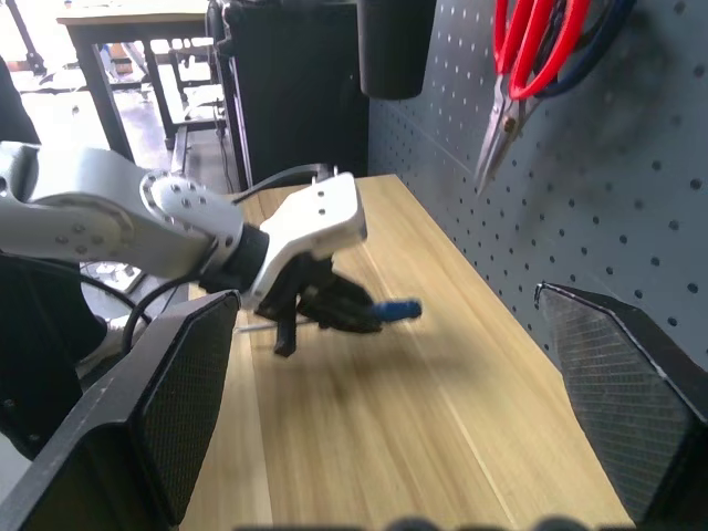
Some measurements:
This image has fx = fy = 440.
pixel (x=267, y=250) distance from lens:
28.6 centimetres
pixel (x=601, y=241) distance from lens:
27.6 centimetres
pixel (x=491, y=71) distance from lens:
35.2 centimetres
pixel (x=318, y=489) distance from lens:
27.0 centimetres
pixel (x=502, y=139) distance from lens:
31.4 centimetres
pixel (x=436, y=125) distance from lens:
47.0 centimetres
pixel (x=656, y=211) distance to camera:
23.5 centimetres
